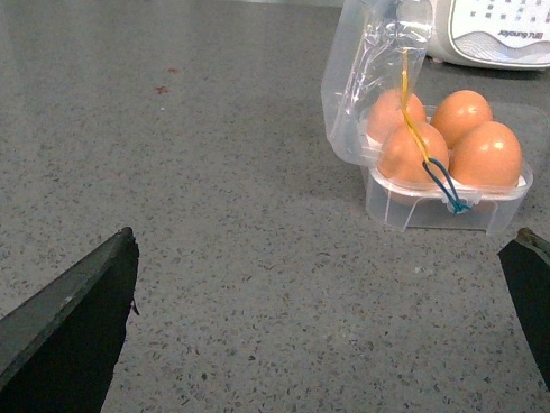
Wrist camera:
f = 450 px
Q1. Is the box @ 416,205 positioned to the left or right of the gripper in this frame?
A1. I'm going with right.

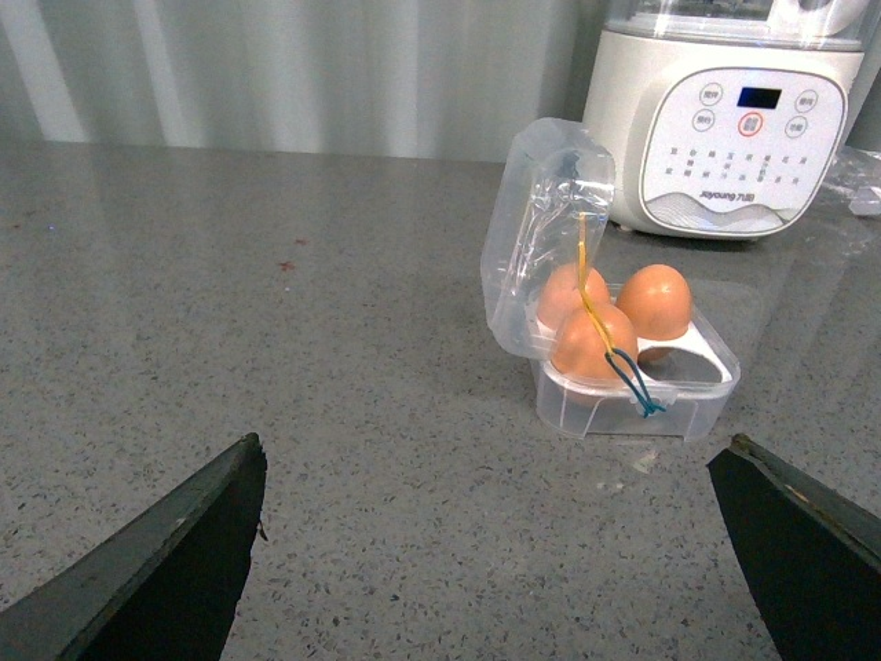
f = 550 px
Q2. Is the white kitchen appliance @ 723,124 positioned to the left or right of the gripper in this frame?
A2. I'm going with right.

